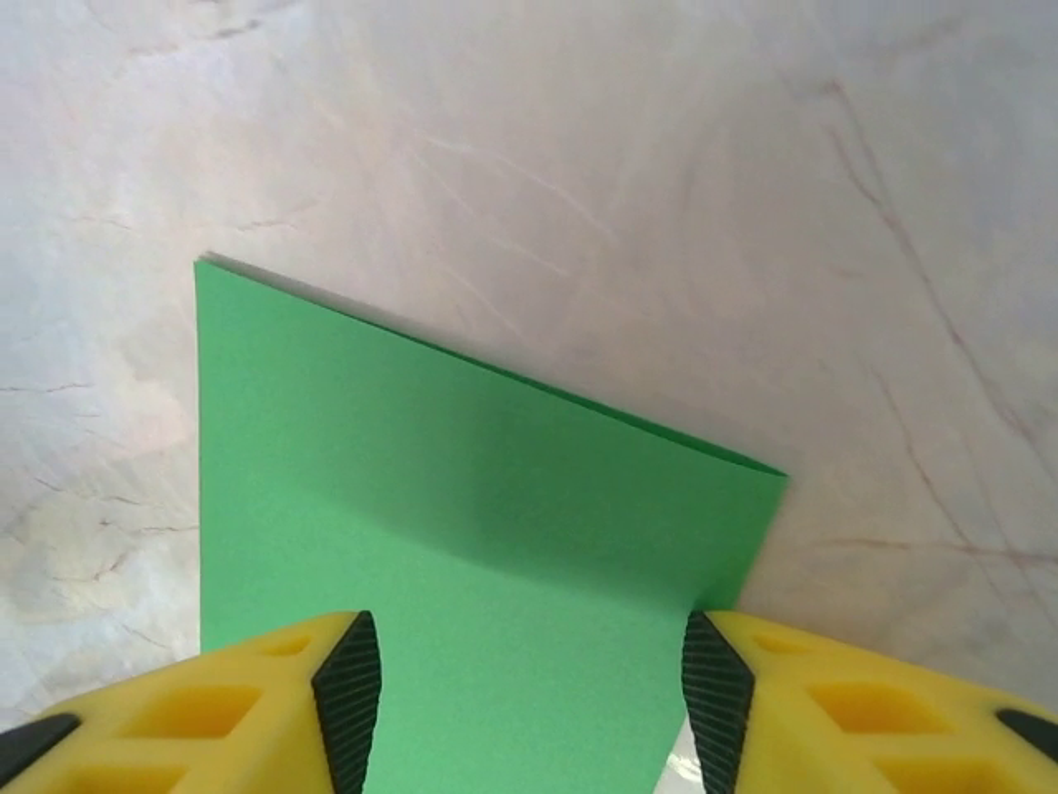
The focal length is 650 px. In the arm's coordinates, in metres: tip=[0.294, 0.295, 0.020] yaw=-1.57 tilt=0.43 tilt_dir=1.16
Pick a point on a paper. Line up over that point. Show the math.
Paper: at (481, 515)
Going straight down, the gripper lands at: (555, 607)
Gap right in the image ≈ -0.012 m
Gap up in the image ≈ 0.014 m
Image right, in the arm's axes = (cos(yaw), sin(yaw)) = (cos(-1.57), sin(-1.57)) = (0.001, -1.000)
Image up, in the arm's axes = (-sin(yaw), cos(yaw)) = (1.000, 0.001)
Move = gap right × image right + gap up × image up = -0.012 × (0.001, -1.000) + 0.014 × (1.000, 0.001) = (0.014, 0.012) m
New position = tip + move = (0.294, 0.295) + (0.014, 0.012) = (0.308, 0.307) m
Length of the move = √(0.014² + 0.012²) = 0.018 m
Lined up before the move (within 0.02 m)? 0.018 < 0.02, so yes
